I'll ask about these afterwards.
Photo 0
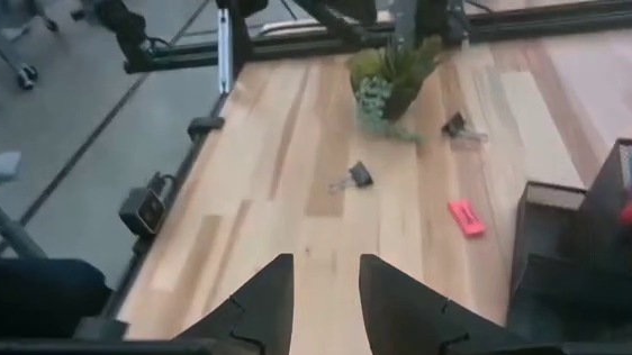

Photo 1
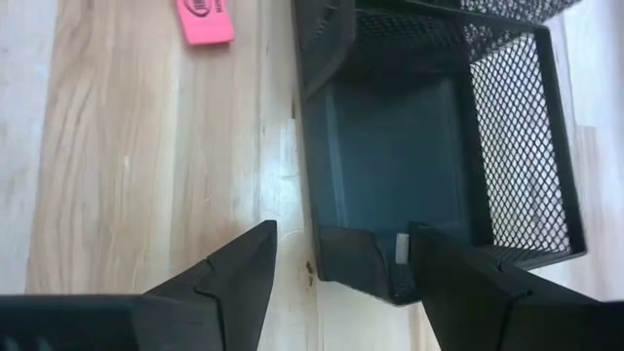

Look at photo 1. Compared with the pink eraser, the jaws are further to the right in the image.
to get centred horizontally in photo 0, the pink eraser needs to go left.
